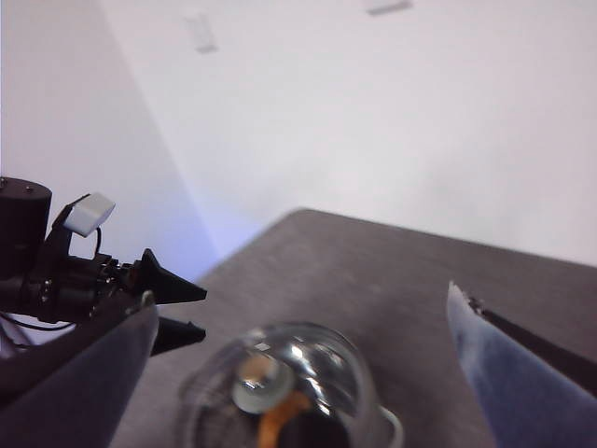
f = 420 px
| closer to camera (pixel (6, 188) vs the lid @ (280, 384)) | pixel (6, 188) |
| nearer of pixel (13, 207) and pixel (463, 126) | pixel (13, 207) |
| camera-to-pixel (501, 77) distance | 64.0 centimeters |
